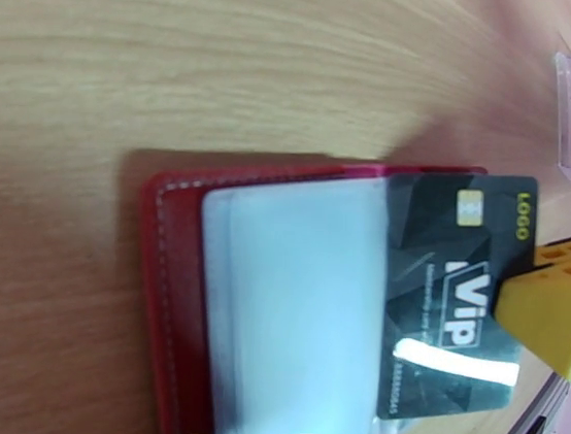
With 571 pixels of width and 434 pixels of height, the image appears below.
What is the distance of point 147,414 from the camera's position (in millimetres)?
89

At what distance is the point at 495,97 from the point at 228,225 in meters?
0.17

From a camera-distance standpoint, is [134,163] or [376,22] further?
[376,22]

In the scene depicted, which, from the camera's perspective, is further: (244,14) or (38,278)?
(244,14)

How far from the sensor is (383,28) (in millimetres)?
131

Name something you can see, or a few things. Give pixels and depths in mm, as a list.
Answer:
- dark credit card (447, 294): 130 mm
- bench (138, 41): 80 mm
- card holder (169, 330): 85 mm
- grey sleeves (293, 309): 104 mm

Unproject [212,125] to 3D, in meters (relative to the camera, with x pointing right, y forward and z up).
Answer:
(-0.016, 0.094, 0.020)

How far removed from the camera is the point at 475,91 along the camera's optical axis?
0.587 feet

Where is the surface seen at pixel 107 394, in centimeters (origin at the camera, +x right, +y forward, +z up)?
(-3.8, 8.2, -3.8)

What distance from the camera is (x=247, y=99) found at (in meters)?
0.10

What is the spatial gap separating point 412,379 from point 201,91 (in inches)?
4.35

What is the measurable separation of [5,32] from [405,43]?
125 millimetres

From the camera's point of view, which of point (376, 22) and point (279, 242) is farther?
point (376, 22)

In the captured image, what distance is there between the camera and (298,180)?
0.11 m

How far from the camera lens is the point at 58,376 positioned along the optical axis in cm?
7.5

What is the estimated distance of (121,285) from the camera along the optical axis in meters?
0.08

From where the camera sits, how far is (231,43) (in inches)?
3.74

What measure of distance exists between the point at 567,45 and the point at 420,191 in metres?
0.38
